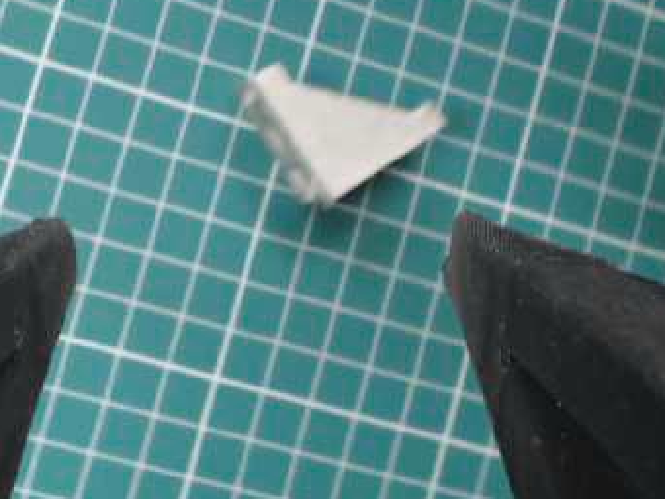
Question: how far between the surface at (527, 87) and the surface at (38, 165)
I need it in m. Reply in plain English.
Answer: The segment joining the surface at (527, 87) and the surface at (38, 165) has a length of 0.105 m.

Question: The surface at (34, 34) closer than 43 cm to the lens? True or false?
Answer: True

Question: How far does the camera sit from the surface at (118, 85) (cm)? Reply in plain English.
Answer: Measured from the camera, the surface at (118, 85) is 24.8 cm away.

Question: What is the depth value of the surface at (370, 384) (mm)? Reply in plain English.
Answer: Measured from the camera, the surface at (370, 384) is 267 mm away.

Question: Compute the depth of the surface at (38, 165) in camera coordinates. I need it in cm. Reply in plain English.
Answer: The estimated depth of the surface at (38, 165) from the camera is 24.4 cm.

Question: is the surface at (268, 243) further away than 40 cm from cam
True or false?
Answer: False

